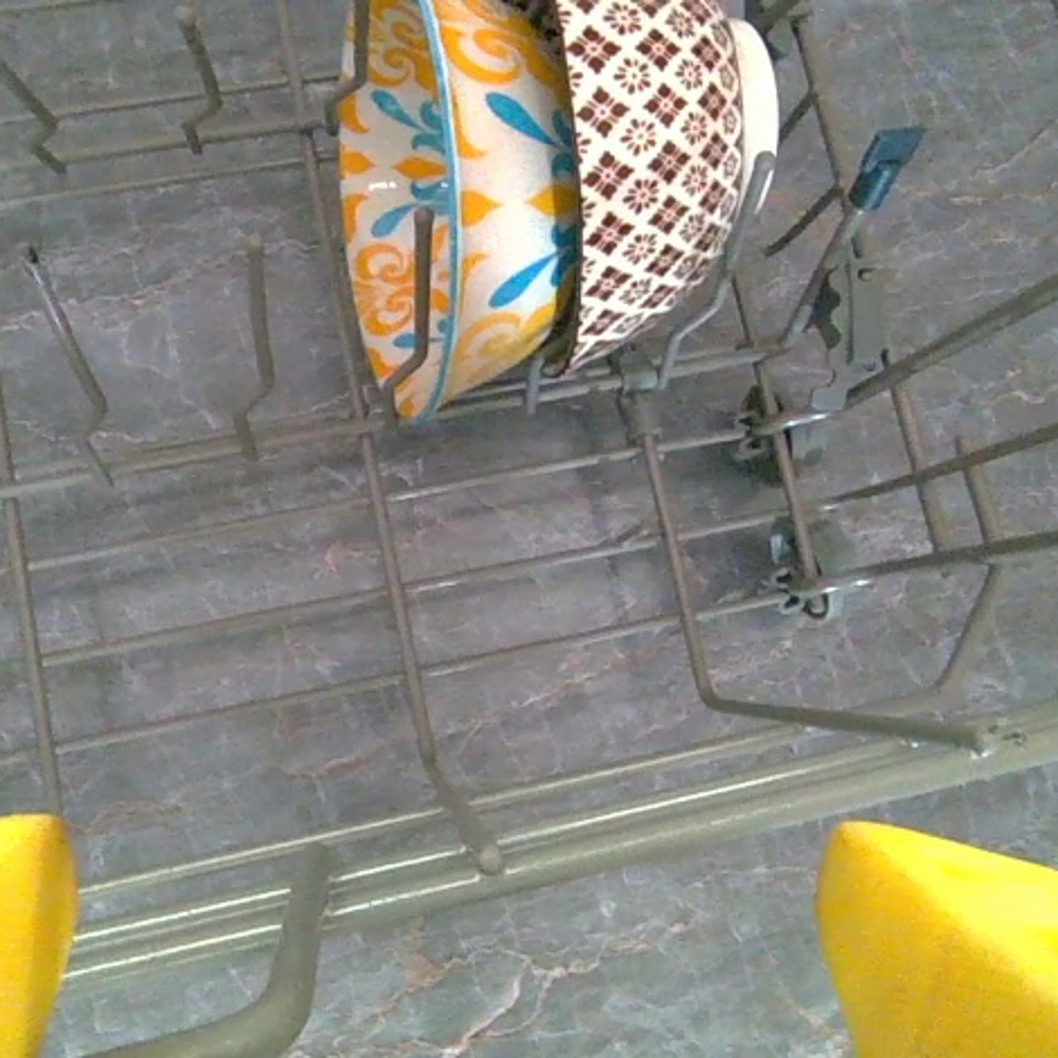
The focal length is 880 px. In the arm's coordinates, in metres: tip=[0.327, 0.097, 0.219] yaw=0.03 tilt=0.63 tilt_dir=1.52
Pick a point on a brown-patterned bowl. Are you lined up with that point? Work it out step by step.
Brown-patterned bowl: at (642, 158)
Going straight down, the gripper lands at: (412, 746)
Error right in the image ≈ 0.046 m
Error up in the image ≈ 0.132 m
Image right, in the arm's axes = (cos(yaw), sin(yaw)) = (cos(0.03), sin(0.03)) = (1.000, 0.030)
Image up, in the arm's axes = (-sin(yaw), cos(yaw)) = (-0.030, 1.000)
Move = error right × image right + error up × image up = 0.046 × (1.000, 0.030) + 0.132 × (-0.030, 1.000) = (0.042, 0.133) m
New position = tip + move = (0.327, 0.097) + (0.042, 0.133) = (0.369, 0.230) m
Distance to move = √(0.042² + 0.133²) = 0.139 m
Lined up (within 0.02 m)? 0.139 ≥ 0.02, so no
